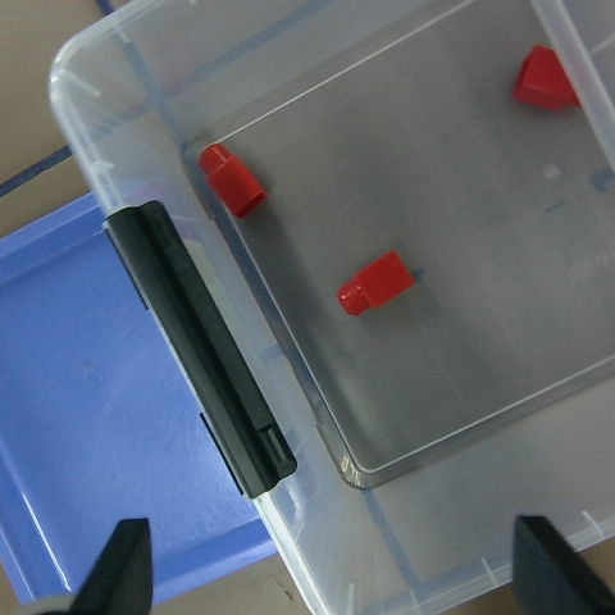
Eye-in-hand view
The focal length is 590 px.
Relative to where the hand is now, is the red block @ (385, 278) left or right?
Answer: Should be right.
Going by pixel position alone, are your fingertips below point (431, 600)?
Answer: No.
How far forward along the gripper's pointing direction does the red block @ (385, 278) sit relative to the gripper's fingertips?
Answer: That'd be 12.0 in.
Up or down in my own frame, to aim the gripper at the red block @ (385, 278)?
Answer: You'd move up.
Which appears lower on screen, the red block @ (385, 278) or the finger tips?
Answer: In the image, the finger tips appear lower than the red block @ (385, 278).
